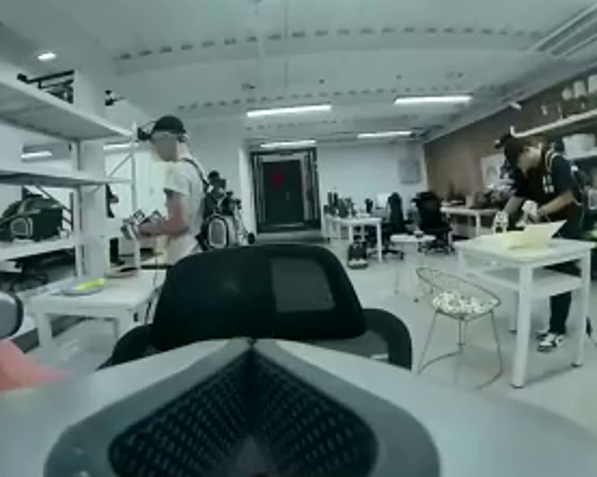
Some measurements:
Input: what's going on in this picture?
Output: two people in dark caps are working at white tables on either side of a bright room, with a black chair back right in front of the camera.
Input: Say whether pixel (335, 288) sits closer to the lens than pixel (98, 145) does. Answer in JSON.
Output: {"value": true}
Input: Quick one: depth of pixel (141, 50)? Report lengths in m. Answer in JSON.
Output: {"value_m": 2.91}
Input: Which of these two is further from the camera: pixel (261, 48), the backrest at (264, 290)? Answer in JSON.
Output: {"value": "pixel (261, 48)"}
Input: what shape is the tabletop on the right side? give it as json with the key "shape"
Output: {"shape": "rectangular"}
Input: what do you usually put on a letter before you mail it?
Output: a postage stamp
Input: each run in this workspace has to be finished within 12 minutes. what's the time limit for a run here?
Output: each run has to be finished within 12 minutes.
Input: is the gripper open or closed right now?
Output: it looks closed
